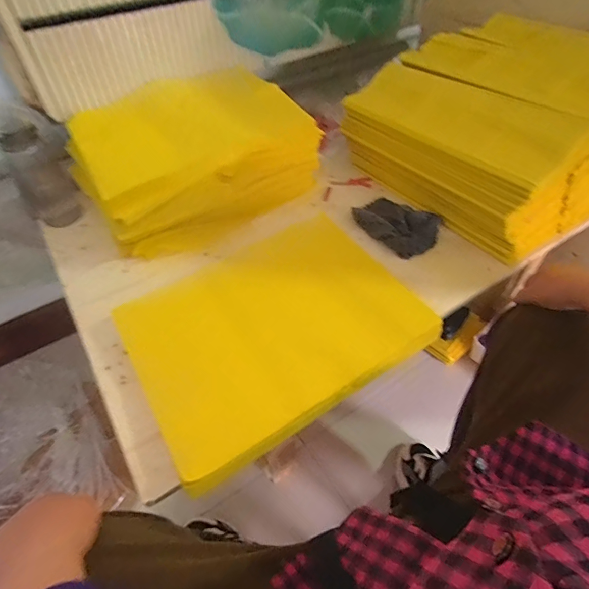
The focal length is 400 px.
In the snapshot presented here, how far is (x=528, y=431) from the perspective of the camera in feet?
1.317

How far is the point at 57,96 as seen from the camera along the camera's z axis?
69.0 cm

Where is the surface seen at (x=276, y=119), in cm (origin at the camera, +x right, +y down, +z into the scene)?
(-3.0, -28.4, 65.4)

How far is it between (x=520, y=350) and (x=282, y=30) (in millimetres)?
779

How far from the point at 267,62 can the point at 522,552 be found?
0.940m

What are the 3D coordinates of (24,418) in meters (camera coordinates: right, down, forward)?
(-0.607, 0.278, 0.900)

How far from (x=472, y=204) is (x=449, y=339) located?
436 mm

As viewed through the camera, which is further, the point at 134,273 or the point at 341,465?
the point at 341,465

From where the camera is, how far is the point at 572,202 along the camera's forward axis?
641mm

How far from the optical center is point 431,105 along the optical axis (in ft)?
2.073

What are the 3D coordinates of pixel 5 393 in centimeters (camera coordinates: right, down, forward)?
(-69.4, 23.8, 96.1)

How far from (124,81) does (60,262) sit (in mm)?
350

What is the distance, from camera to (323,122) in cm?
93.4

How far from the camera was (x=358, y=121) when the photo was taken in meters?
0.711

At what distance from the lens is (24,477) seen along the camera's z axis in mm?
813

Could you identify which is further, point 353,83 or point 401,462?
point 353,83

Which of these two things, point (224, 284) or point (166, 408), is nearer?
point (166, 408)

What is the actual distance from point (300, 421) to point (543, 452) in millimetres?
246

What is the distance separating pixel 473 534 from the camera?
0.222 m

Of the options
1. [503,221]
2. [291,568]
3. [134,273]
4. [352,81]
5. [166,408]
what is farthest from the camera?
[352,81]

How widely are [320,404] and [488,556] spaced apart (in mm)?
267

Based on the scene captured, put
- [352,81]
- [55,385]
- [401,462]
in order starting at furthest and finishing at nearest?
[352,81] → [55,385] → [401,462]

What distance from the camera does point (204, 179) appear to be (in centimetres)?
63.4
